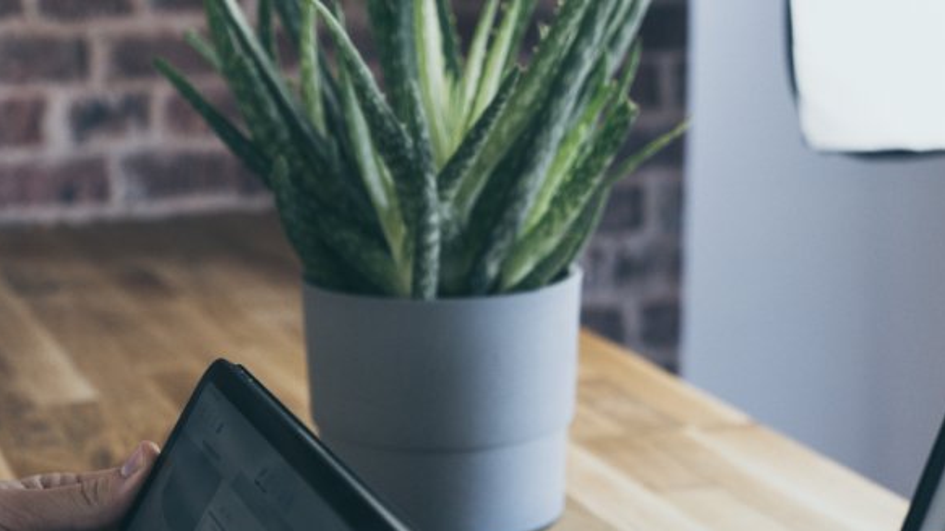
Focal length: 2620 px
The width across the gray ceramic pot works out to 0.136 metres.
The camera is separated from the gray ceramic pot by 1.196 metres.
